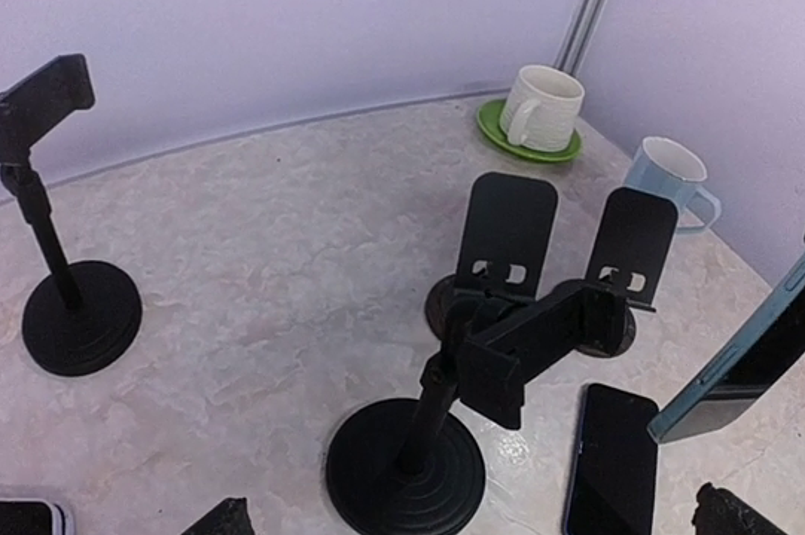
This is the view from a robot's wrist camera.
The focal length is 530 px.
Query: Which is further off, the black pole phone stand at (85, 309) or the white cup at (545, 101)?
[A] the black pole phone stand
[B] the white cup
Result: B
Query: The white cup at (545, 101) — how wide is it in reality?
[A] 16.8 inches
[B] 3.6 inches
[C] 7.7 inches
Result: B
Query: What is the distance between the camera and the blue mug?
[A] 20.4 inches
[B] 10.2 inches
Result: A
